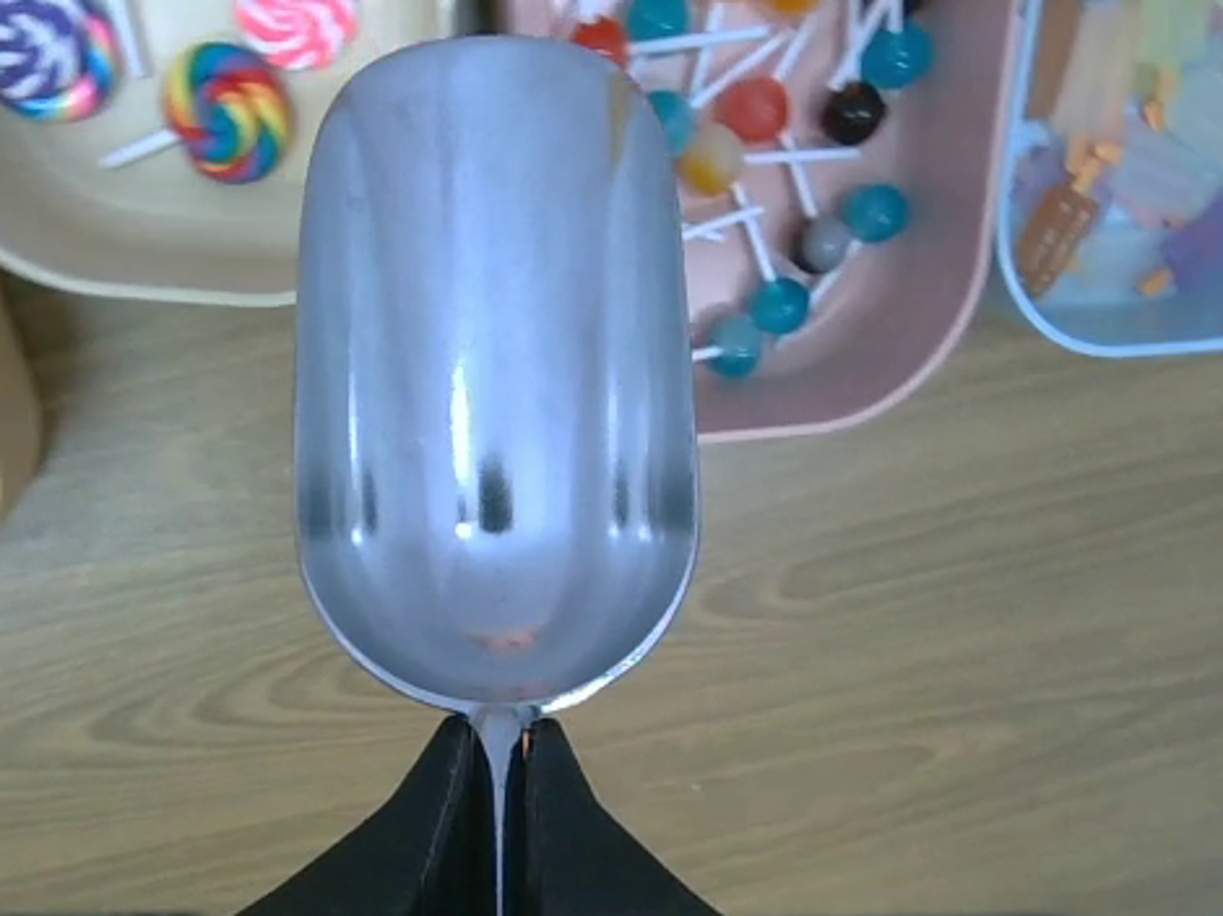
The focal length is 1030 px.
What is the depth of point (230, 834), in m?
0.313
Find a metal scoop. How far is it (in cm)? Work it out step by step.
Location: (438, 344)
Endpoints: (495, 37), (495, 714)
Span in pixels = 714 − 37 = 677 px
True span ≈ 8.2 cm
Depth = focal length × true span ÷ span in pixels = 1030 × 8.2 ÷ 677 = 12.5 cm
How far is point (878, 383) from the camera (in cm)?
23.6
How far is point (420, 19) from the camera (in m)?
0.213
